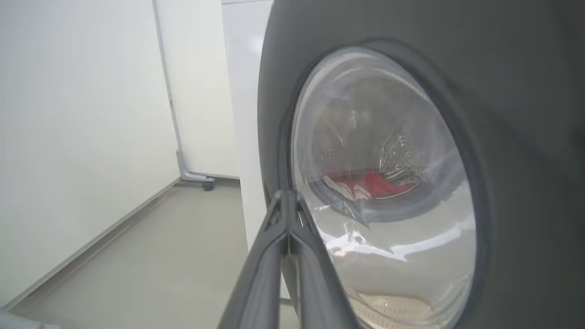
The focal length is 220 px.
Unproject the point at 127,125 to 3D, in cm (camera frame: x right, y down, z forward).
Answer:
(-68.2, -21.5, 91.4)

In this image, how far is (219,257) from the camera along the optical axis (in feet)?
2.505

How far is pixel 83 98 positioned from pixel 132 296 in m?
0.672

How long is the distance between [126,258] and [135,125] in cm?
55.5

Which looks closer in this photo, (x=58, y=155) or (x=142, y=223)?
(x=58, y=155)

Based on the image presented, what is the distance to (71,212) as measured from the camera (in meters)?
0.748

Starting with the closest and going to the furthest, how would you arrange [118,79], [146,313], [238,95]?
[238,95], [146,313], [118,79]

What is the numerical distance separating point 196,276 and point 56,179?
553 millimetres

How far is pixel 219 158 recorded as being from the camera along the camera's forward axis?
3.864 ft

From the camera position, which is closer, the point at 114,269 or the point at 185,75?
the point at 114,269

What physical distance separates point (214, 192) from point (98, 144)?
0.534 m

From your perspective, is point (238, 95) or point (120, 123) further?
point (120, 123)

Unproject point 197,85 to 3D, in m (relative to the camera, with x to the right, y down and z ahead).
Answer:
(-0.443, -0.429, 1.039)

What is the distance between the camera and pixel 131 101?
914 millimetres

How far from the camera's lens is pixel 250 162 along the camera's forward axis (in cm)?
43.0

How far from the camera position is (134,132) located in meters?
0.952

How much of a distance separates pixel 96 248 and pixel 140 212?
0.788ft

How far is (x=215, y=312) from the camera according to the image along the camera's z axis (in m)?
0.582

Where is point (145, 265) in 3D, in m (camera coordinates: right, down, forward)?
(-0.483, 0.294, 0.728)

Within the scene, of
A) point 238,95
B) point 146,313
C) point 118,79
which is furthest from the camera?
point 118,79

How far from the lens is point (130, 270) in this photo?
706mm

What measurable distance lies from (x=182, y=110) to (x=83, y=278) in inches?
30.91

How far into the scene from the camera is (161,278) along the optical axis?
0.679m
